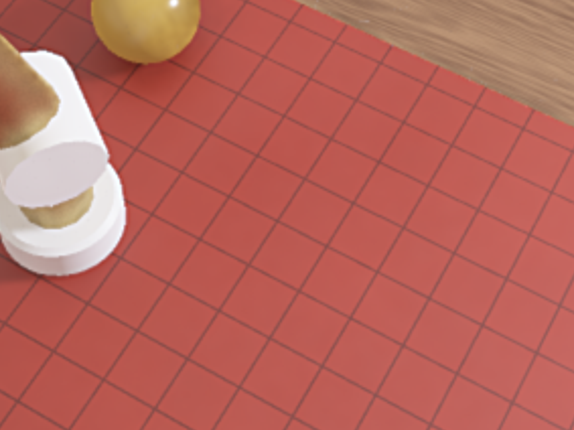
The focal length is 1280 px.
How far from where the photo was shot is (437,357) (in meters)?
0.821

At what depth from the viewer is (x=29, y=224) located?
0.823 metres

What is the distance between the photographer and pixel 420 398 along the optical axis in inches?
31.81

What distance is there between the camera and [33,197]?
75.8 cm

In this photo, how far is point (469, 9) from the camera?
207.4 cm

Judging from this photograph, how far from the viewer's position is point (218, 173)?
0.884 meters

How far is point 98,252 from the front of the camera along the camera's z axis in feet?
2.740

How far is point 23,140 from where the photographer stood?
2.375 ft
